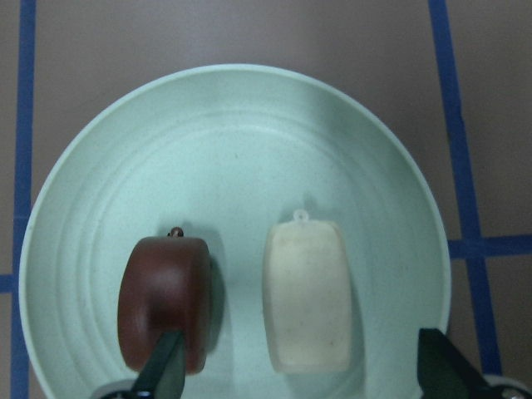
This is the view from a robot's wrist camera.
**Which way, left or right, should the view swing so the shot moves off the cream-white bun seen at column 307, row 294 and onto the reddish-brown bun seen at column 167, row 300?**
Left

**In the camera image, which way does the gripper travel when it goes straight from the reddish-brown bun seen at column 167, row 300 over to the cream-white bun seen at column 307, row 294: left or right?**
Right

